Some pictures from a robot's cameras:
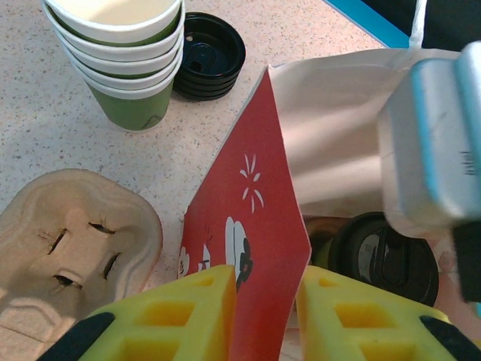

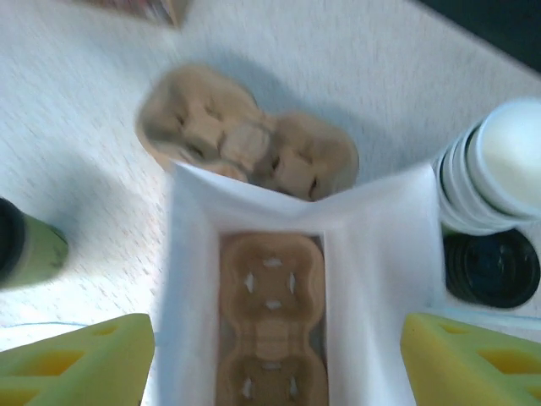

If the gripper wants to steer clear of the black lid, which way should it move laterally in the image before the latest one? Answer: Left.
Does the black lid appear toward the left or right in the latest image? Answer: Left.
